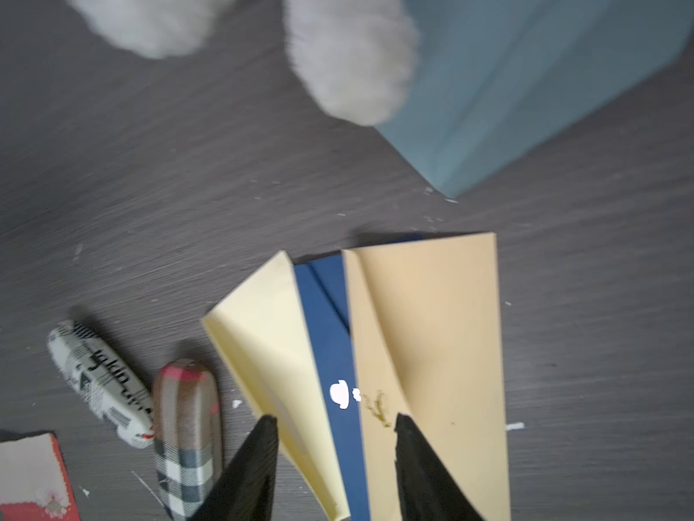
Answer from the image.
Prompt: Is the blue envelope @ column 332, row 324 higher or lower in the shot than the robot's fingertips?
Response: higher

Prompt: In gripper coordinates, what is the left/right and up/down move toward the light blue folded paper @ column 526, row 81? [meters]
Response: right 0.12 meters / up 0.10 meters

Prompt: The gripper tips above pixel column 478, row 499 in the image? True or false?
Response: true

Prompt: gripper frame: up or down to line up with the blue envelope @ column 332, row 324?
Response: down

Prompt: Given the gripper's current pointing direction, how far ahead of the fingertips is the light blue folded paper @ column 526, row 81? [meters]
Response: 0.16 meters

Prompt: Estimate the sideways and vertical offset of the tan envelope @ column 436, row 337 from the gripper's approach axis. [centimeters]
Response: right 7 centimeters / down 6 centimeters

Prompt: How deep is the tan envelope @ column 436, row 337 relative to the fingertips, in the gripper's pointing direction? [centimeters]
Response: 12 centimeters

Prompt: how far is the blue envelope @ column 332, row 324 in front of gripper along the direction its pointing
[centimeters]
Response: 14 centimeters

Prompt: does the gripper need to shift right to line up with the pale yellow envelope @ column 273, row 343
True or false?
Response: false

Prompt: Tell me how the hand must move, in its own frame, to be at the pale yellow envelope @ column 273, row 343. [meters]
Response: left 0.06 meters / down 0.09 meters / forward 0.15 meters

